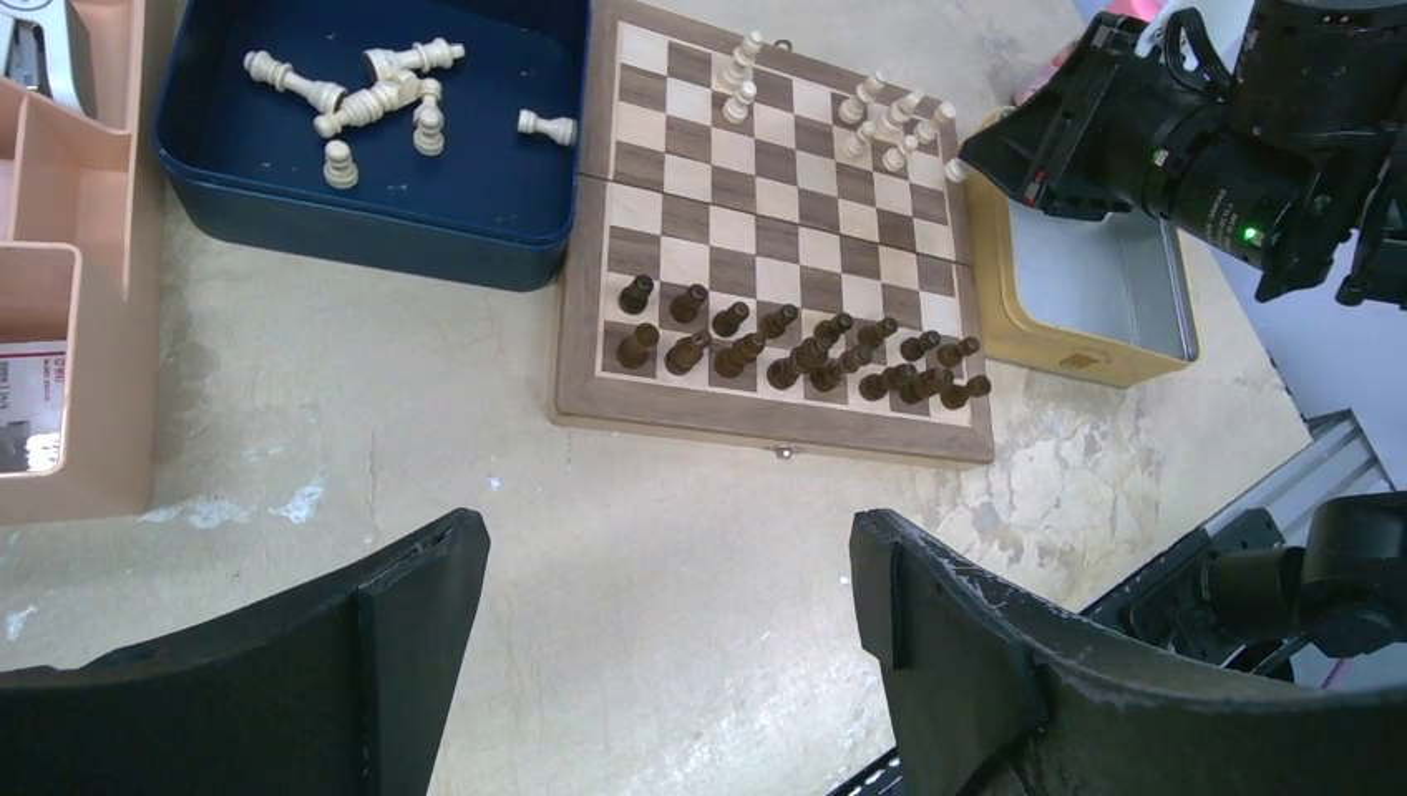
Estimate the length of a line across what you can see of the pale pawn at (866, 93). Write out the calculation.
Real size ~ 4.4 cm
Edges: (844, 120), (882, 75)
Size in pixels = sqrt((882 - 844)**2 + (120 - 75)**2) = 59 px
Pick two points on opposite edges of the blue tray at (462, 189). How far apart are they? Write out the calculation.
Real size ~ 19.5 cm
Edges: (159, 115), (554, 145)
Size in pixels = sqrt((554 - 159)**2 + (145 - 115)**2) = 396 px
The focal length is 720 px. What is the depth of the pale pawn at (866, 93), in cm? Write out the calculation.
Distance = focal length * real size / size in pixels = 720 * 4.4 / 59 = 53.7 cm
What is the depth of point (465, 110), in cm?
42.1
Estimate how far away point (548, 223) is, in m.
0.420
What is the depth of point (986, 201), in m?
0.513
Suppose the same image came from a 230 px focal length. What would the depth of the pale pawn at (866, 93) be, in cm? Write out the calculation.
Distance = focal length * real size / size in pixels = 230 * 4.4 / 59 = 17.2 cm
